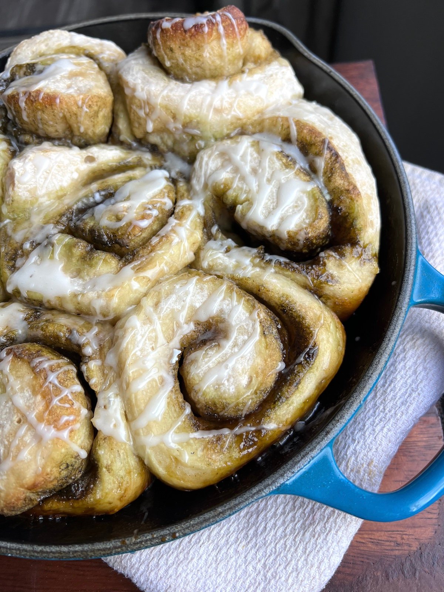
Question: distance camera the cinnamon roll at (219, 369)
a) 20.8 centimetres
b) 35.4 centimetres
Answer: b

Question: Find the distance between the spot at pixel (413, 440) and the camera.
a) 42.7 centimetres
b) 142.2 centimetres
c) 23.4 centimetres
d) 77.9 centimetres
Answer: a

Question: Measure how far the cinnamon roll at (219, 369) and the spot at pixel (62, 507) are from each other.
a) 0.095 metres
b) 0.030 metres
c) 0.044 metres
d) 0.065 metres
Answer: a

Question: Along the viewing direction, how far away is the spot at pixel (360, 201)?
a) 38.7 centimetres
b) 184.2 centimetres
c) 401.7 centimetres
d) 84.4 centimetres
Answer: a

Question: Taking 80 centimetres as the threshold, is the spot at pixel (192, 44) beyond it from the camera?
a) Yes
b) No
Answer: b

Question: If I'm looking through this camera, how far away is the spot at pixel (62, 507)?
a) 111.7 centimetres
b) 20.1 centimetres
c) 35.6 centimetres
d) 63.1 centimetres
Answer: c

